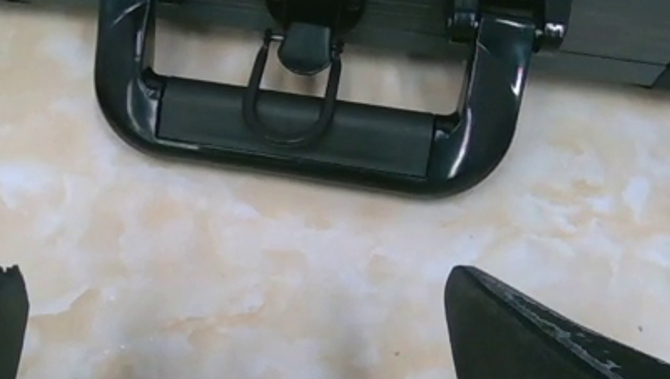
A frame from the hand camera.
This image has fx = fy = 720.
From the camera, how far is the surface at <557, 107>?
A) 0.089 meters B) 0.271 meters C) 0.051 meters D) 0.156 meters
B
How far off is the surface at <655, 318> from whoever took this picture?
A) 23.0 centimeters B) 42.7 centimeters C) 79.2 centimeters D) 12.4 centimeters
A
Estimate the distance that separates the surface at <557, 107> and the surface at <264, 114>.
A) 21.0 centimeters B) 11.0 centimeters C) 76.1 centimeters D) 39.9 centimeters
B
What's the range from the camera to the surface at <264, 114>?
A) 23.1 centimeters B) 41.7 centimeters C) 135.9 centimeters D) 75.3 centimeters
A
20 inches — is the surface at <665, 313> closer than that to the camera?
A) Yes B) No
A
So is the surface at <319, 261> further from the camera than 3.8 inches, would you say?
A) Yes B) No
A
